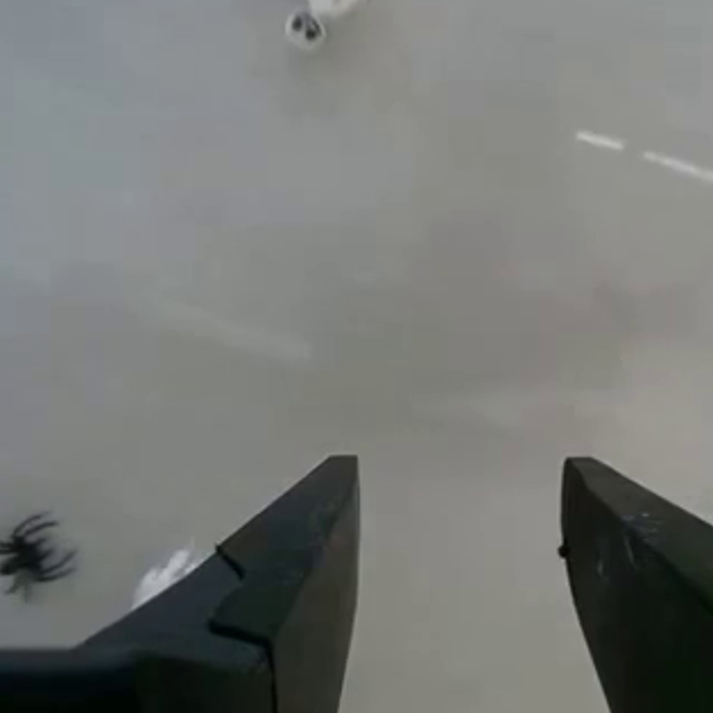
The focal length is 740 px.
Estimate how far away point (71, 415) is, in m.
0.25
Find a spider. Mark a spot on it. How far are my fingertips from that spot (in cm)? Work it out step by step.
Where the fingertips would meet: pixel (478, 500), depth ~ 10.9 cm
Spider: pixel (28, 551), depth ~ 25.7 cm
Ahead = object depth - fingertip depth = 25.7 - 10.9 = 14.8 cm
Right of the fingertips ~ -14.4 cm
Down from the fingertips ~ 4.3 cm
Total distance = sqrt(ahead**2 + right**2 + down**2) = sqrt(14.8**2 + (-14.4)**2 + 4.3**2) = 21.1 cm
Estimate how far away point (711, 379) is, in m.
0.23
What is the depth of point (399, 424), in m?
0.24
